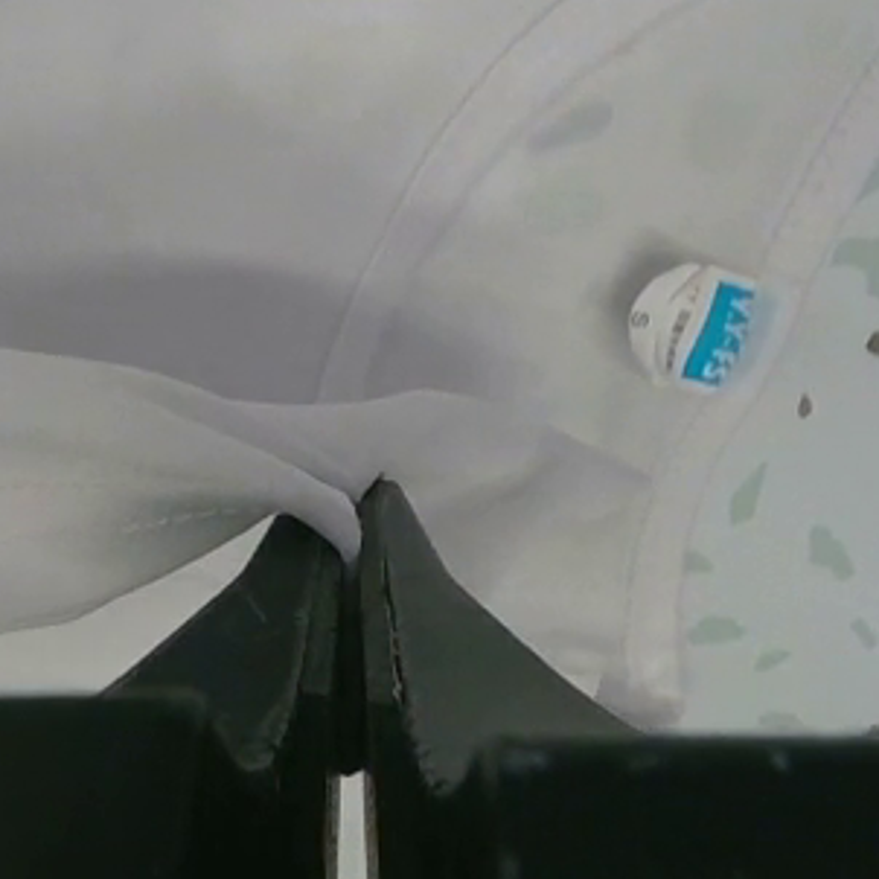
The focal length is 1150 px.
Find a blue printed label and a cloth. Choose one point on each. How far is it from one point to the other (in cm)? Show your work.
Blue printed label: pixel (723, 336), depth ≈ 22.9 cm
Cloth: pixel (135, 18), depth ≈ 18.5 cm
Offset in the image plane ≈ 12.0 cm
Depth offset = 22.9 - 18.5 = 4.4 cm
Straight-line distance = √(offset in the image plane² + depth offset²) = √(12.0² + 4.4²) = 12.8 cm
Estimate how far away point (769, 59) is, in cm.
20.6
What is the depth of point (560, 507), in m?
0.238
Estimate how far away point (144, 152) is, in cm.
19.5
